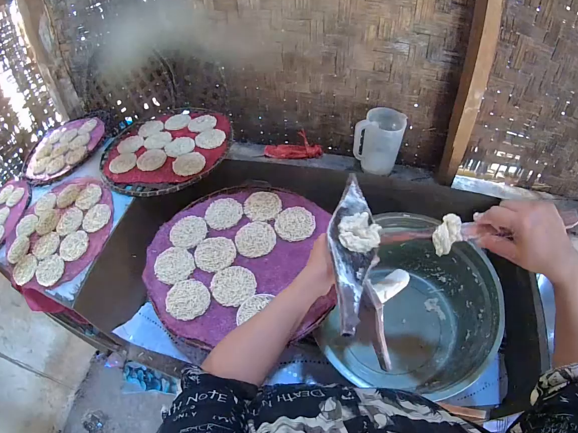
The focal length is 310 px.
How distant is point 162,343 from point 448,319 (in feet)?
2.301

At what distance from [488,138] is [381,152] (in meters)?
0.355

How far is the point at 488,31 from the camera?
1.497ft

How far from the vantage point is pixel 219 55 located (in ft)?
2.532

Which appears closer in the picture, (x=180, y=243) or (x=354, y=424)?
(x=354, y=424)

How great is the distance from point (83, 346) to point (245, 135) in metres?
1.334

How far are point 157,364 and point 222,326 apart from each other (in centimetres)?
29.1

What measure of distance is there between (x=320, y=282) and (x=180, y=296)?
26.5cm

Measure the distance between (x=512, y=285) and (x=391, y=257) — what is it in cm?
31.4

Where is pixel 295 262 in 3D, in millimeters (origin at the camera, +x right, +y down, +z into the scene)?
(13, 85, 572)

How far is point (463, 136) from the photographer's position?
0.683m

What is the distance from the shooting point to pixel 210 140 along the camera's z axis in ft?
2.514

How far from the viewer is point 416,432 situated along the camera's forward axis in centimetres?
23.5

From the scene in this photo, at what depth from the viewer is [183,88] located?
2.852 ft

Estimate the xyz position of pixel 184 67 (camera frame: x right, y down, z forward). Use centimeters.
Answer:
(-32.3, -45.2, 82.4)

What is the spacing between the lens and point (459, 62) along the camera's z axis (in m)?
0.618

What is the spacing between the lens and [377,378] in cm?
59.3

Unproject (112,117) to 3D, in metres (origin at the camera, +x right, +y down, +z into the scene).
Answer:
(-0.649, -0.353, 0.950)

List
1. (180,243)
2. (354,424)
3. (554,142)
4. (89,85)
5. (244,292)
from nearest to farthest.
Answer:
(354,424) → (244,292) → (180,243) → (554,142) → (89,85)

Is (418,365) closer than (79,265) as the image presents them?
No

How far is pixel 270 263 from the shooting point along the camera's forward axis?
56.8 centimetres

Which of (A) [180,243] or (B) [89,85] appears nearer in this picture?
(A) [180,243]

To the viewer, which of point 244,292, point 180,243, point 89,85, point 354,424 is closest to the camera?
point 354,424
